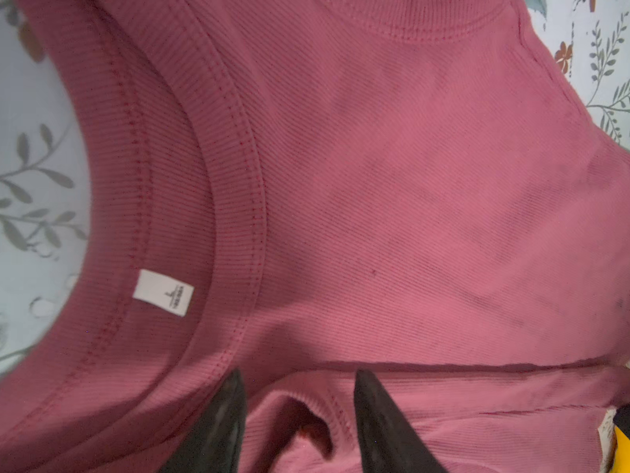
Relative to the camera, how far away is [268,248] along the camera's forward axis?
102mm

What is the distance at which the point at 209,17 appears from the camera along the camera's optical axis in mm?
81

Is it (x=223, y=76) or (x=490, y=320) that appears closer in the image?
(x=223, y=76)

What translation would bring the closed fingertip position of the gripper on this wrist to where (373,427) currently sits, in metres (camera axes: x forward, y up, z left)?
(-0.020, -0.001, -0.019)

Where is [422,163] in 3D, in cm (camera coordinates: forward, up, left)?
(12.4, 3.2, -4.9)

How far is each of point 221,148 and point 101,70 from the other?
38 millimetres

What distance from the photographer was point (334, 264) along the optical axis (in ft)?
0.367

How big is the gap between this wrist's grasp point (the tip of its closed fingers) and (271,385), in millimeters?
20

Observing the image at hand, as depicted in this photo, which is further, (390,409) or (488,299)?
(488,299)

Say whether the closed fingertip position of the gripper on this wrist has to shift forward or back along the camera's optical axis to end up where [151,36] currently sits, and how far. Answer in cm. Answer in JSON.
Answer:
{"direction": "back", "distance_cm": 1.9}

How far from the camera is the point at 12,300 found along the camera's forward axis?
78mm

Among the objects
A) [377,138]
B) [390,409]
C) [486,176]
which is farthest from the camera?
[486,176]

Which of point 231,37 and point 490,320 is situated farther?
point 490,320

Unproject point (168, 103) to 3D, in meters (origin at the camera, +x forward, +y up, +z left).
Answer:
(0.085, 0.041, 0.048)

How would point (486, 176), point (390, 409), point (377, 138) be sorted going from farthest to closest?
point (486, 176) → point (377, 138) → point (390, 409)

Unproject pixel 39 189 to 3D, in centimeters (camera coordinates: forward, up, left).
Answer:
(7.6, 1.3, 8.2)

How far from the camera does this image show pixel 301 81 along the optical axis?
0.317 feet

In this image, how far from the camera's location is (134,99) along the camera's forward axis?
0.080m

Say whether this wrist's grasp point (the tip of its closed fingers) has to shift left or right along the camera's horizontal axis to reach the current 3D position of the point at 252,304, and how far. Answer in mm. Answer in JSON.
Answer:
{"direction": "left", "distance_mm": 23}

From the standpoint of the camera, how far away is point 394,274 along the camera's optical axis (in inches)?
4.91

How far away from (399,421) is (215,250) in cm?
7.5

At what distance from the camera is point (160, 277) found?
0.090 m

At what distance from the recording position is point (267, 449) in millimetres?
111

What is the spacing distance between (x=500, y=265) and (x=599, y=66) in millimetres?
123

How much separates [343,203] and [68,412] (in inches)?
4.50

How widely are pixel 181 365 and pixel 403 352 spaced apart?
0.104m

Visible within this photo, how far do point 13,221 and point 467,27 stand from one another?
18.2 centimetres
